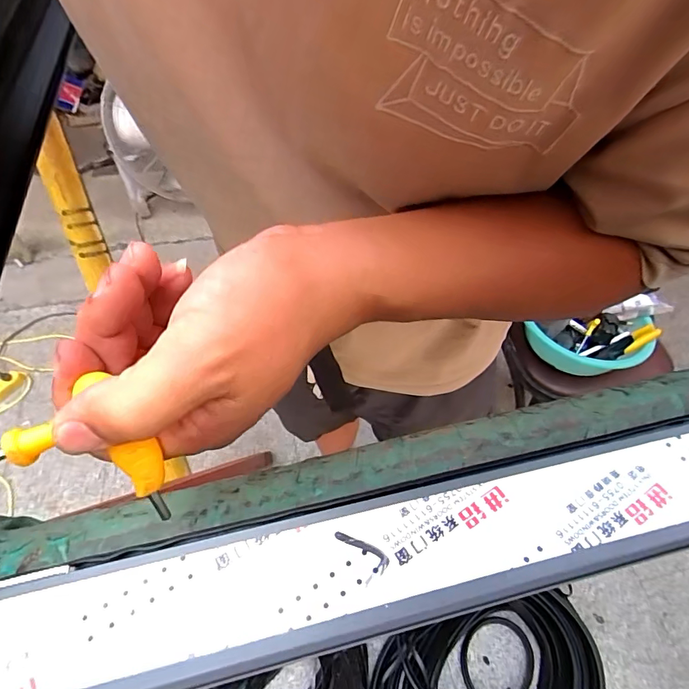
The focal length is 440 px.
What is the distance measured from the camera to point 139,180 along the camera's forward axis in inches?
84.30

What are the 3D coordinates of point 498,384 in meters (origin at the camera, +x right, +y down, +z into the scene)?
(0.440, 0.121, 1.199)

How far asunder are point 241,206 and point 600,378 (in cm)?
98.0

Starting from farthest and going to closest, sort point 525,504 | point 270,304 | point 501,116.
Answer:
1. point 501,116
2. point 270,304
3. point 525,504

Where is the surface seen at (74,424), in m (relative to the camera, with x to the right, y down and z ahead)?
(-0.098, 0.031, 0.167)

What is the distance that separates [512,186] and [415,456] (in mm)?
163

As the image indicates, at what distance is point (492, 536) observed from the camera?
0.144 m

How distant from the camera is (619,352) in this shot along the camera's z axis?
999mm

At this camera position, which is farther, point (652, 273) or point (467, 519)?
point (652, 273)

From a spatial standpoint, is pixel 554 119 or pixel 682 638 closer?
pixel 554 119

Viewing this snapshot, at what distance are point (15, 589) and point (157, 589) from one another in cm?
4.7

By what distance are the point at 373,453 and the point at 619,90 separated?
8.12 inches

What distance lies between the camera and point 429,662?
993mm

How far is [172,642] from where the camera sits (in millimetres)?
131

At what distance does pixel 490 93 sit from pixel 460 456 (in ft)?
0.592

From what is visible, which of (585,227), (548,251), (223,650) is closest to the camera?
(223,650)

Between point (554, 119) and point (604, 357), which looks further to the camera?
point (604, 357)

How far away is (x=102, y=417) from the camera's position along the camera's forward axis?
0.161 m

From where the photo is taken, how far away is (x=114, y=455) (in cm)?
18.7

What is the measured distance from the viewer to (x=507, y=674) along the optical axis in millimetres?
1033

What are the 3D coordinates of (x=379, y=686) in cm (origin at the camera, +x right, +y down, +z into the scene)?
(8.8, 85.0, 99.9)

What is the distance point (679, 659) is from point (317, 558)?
1.523 meters

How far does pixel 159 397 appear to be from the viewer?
16.1 cm
